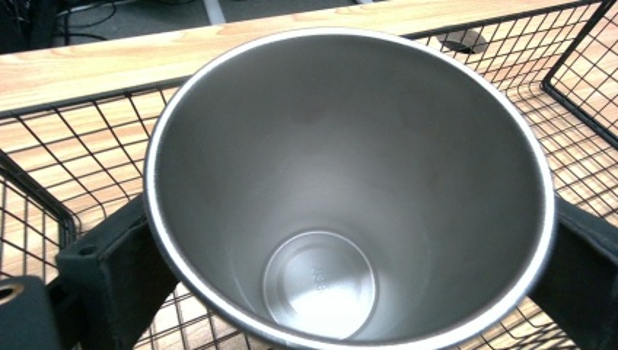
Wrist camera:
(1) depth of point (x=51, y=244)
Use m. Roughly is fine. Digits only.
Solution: 0.17
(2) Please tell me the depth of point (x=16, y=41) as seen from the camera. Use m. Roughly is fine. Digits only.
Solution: 1.02
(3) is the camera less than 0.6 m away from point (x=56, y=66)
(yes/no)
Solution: yes
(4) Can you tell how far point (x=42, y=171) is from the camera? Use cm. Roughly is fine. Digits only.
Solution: 19
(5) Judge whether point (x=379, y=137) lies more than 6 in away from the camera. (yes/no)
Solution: no
